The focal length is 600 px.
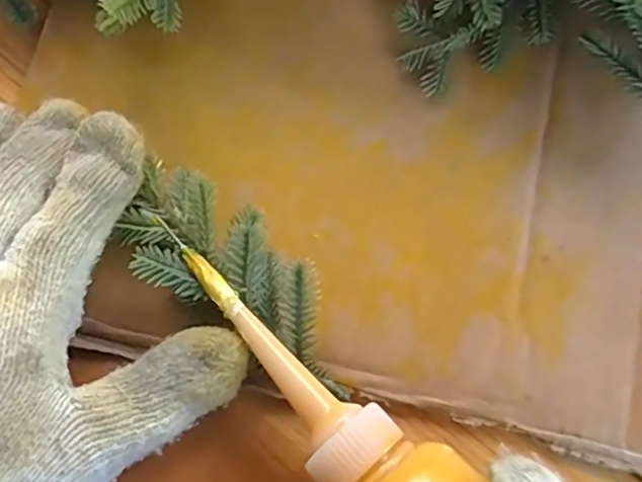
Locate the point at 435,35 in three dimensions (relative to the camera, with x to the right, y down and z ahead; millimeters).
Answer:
(45, -81, 234)

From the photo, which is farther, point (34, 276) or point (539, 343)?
point (539, 343)

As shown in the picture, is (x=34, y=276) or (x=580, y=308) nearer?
(x=34, y=276)

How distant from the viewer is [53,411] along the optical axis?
178 mm

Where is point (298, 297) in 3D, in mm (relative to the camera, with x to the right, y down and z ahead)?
(-8, 19, 204)

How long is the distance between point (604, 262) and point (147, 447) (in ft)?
0.565

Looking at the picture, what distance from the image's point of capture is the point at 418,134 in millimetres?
232

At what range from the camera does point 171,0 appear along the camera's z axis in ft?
0.763

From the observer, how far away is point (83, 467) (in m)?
0.182

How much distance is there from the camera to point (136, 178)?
8.34 inches

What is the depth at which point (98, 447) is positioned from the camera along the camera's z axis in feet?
0.603

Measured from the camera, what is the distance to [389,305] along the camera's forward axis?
0.216 metres

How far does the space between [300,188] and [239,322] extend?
5.9cm

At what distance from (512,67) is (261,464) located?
0.180 metres

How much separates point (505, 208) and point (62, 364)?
0.538 ft

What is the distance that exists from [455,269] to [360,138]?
62 mm

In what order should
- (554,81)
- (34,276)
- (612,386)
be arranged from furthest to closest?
(554,81)
(612,386)
(34,276)

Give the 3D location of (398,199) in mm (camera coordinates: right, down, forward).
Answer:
(29, -16, 226)

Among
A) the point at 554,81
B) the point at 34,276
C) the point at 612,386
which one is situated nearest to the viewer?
the point at 34,276

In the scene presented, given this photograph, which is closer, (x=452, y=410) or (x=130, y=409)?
(x=130, y=409)

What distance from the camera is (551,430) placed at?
0.681 ft

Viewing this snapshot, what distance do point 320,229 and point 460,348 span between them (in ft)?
0.219

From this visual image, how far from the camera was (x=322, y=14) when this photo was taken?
0.247 m
